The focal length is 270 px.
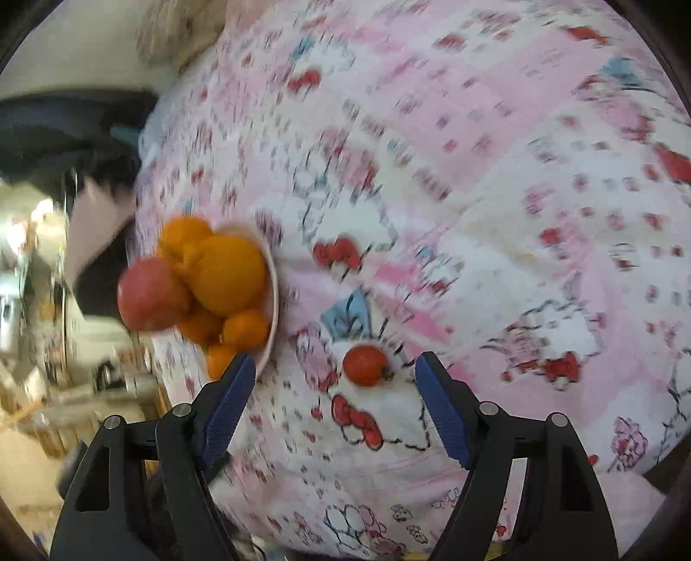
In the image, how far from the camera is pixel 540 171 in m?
0.117

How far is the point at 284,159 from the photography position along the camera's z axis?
0.877ft

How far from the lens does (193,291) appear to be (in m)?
0.232

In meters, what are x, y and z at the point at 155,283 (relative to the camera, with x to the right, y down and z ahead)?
(-0.164, -0.003, 0.204)

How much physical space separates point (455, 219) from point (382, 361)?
110 mm

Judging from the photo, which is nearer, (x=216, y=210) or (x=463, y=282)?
(x=463, y=282)

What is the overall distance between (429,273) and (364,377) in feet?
0.280

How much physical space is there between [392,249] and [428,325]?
61 millimetres

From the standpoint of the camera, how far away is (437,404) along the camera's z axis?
8.8 cm

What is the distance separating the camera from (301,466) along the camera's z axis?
0.762 feet

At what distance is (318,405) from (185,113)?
73.5 centimetres

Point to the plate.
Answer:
(270, 302)

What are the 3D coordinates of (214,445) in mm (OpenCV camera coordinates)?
(-38, 50, 66)

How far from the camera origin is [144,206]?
0.512 metres

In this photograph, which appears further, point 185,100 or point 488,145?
point 185,100

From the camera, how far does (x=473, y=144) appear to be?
144mm

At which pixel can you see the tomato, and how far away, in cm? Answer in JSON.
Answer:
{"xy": [364, 365], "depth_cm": 18.1}

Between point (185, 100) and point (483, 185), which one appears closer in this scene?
point (483, 185)

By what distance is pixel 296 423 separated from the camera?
0.788ft
